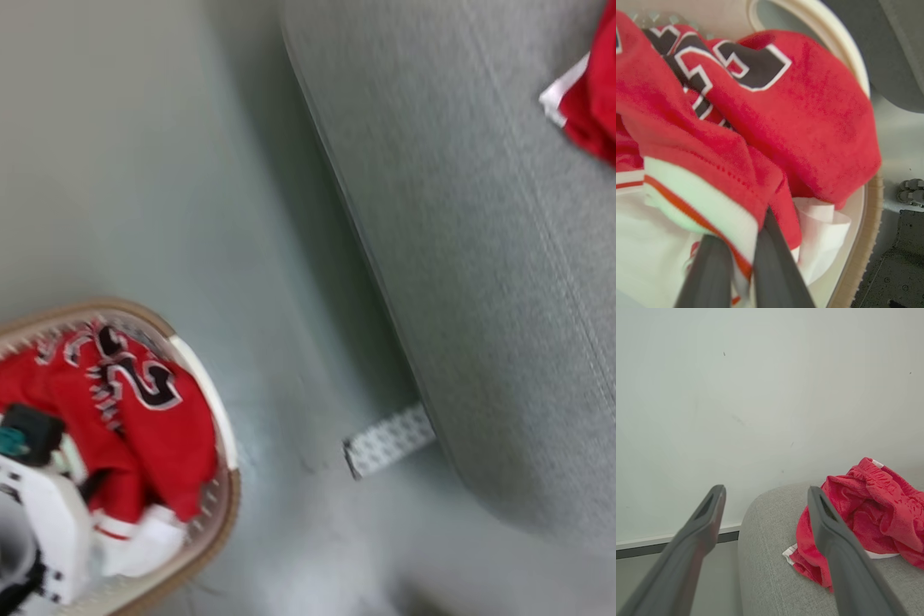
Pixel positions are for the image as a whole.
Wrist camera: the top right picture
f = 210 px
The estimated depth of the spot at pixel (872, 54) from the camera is 31 cm.
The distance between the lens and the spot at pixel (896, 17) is 26 cm.
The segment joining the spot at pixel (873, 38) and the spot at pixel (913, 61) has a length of 6 cm.
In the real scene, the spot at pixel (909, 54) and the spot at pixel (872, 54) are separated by 4 cm, point to point.
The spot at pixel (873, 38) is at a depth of 29 cm.
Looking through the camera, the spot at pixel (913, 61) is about 29 cm away.
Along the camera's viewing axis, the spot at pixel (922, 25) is 25 cm out.
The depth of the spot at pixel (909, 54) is 28 cm.
